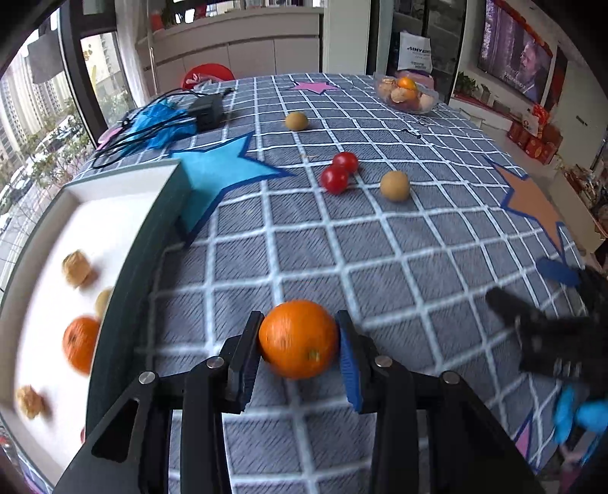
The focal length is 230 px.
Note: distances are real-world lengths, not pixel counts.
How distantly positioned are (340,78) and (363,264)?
51.8cm

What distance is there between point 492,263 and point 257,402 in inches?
7.77

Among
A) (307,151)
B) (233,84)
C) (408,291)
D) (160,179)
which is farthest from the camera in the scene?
(233,84)

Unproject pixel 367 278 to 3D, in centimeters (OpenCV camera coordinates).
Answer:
(4.3, 1.2, 14.0)

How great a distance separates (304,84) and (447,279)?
46.5 cm

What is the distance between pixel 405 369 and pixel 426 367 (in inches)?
2.20

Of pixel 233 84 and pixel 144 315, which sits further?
pixel 233 84

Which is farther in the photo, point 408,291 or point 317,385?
point 408,291

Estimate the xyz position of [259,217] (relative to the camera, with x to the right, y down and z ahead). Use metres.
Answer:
(-0.029, -0.031, 0.169)

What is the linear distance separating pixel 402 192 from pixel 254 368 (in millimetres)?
161

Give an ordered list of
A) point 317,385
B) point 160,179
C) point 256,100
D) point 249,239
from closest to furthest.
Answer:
1. point 317,385
2. point 249,239
3. point 160,179
4. point 256,100

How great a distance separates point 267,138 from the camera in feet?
0.788

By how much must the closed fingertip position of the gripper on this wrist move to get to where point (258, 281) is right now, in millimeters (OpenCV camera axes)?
(-24, -21, 10)

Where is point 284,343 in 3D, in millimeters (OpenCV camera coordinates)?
(-6, 34, 90)

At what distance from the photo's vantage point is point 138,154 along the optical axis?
249 mm

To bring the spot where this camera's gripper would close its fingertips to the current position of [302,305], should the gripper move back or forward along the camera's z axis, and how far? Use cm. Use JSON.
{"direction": "back", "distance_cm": 2.9}

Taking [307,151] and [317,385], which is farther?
[307,151]

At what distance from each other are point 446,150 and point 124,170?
1.244ft

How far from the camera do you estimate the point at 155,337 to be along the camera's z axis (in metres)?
0.119

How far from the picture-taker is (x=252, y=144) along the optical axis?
233 millimetres

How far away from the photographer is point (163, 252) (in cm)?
15.5

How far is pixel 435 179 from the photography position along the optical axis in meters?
0.200

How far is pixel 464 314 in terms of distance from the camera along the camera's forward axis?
4.84 inches

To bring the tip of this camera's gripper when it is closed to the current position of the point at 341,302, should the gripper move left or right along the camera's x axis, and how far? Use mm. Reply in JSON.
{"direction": "right", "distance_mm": 25}

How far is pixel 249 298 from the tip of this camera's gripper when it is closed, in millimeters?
31

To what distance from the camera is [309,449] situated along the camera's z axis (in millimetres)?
87

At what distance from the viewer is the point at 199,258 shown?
15.1cm
